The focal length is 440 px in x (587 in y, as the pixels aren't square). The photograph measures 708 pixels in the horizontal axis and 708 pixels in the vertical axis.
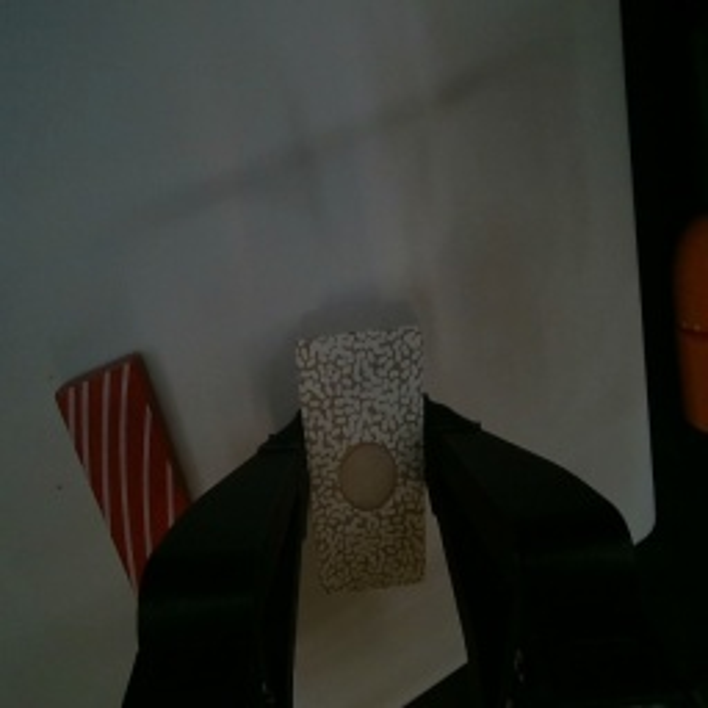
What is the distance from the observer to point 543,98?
0.166 meters

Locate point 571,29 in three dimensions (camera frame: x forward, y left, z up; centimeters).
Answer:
(16.3, -8.2, 9.4)

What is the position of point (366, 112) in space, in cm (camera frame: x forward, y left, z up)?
(15.5, -0.4, 6.6)

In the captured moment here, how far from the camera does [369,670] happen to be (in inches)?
8.06

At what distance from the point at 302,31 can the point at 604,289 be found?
0.482ft

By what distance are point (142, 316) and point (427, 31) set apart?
12.7cm

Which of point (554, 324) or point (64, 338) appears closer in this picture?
point (64, 338)

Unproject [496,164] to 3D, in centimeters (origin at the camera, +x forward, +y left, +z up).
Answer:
(16.8, -5.5, 5.6)

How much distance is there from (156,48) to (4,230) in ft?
0.219

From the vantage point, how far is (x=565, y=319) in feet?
0.618

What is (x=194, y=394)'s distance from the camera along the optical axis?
0.162 meters

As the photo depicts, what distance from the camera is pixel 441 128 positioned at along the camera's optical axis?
0.161 m

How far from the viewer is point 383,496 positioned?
0.122 m

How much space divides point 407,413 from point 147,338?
0.098 m

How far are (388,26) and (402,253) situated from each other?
6.0 cm

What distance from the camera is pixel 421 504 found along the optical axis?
12.3cm

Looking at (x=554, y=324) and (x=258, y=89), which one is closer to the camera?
(x=258, y=89)

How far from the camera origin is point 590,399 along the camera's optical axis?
199mm

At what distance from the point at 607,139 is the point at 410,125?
0.084m

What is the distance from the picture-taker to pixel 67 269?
5.74 inches
